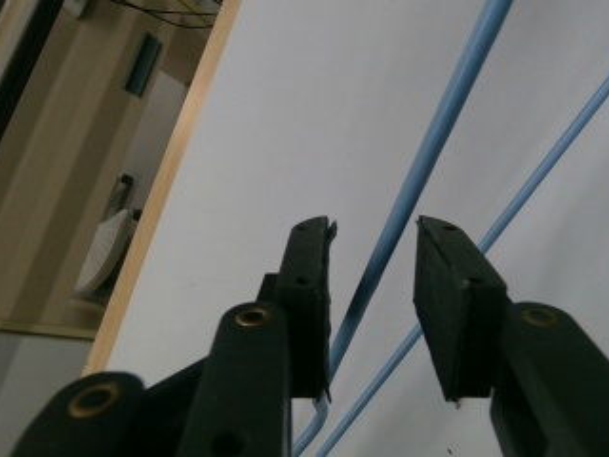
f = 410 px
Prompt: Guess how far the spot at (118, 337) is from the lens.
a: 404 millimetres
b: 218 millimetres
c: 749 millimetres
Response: a

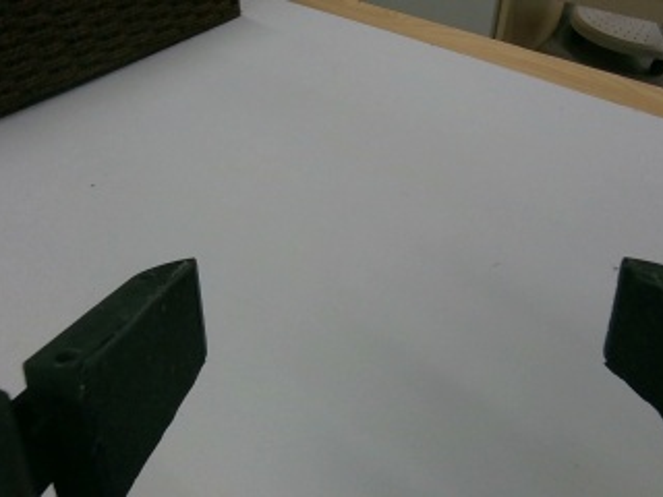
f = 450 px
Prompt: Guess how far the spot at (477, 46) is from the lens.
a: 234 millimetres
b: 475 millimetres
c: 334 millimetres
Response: b

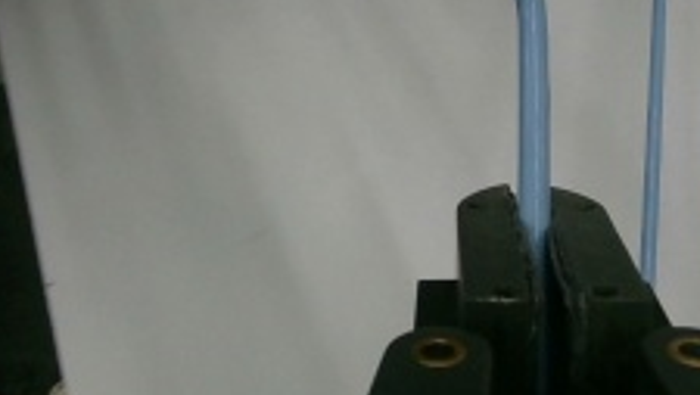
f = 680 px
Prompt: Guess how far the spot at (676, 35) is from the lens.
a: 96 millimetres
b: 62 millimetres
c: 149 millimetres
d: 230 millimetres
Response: d

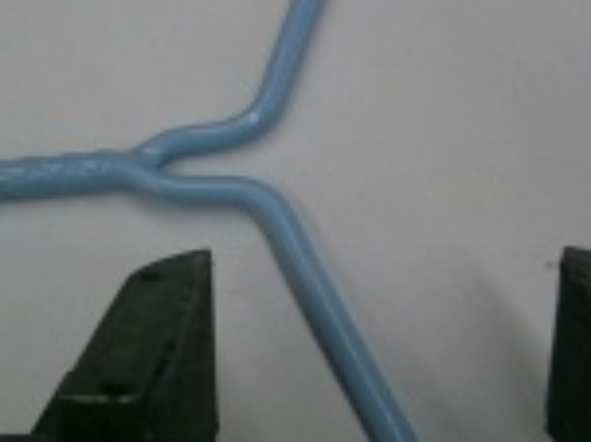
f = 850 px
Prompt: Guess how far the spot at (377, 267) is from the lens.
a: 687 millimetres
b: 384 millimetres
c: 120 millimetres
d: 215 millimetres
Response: c

